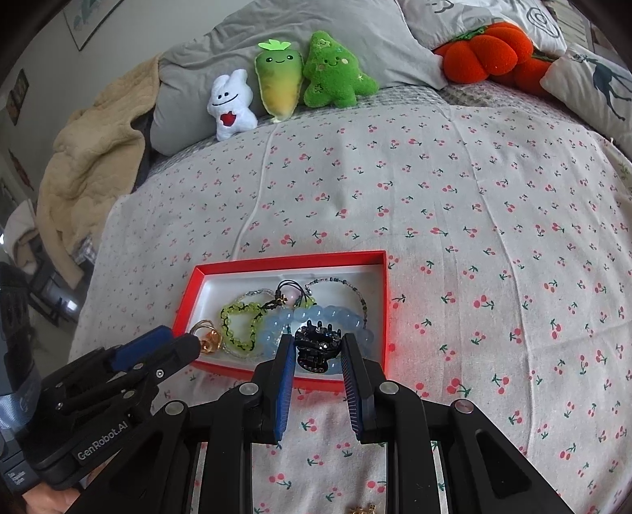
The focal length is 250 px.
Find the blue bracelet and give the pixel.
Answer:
[341, 314]

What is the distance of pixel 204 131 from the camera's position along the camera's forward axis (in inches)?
24.21

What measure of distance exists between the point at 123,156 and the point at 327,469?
3.153 ft

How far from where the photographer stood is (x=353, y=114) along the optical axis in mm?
360

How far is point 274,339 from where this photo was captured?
17.2 cm

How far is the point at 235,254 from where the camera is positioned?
28.8 cm

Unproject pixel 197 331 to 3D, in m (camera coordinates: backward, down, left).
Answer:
(-0.196, 0.064, 0.106)

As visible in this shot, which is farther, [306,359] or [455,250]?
[455,250]

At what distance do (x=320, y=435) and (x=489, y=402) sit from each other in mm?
128

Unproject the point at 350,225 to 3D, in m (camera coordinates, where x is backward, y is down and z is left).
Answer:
(-0.258, -0.033, -0.036)

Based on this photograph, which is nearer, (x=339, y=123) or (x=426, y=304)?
(x=426, y=304)

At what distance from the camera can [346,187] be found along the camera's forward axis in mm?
290

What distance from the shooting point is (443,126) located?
29.9 cm

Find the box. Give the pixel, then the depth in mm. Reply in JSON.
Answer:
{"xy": [289, 260], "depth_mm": 195}

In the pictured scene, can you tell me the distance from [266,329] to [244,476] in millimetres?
138

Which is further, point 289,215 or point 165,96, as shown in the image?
point 165,96

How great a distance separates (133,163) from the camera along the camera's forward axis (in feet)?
2.045

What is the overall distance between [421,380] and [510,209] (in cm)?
21.6

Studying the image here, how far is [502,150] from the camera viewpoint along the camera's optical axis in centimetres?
25.3
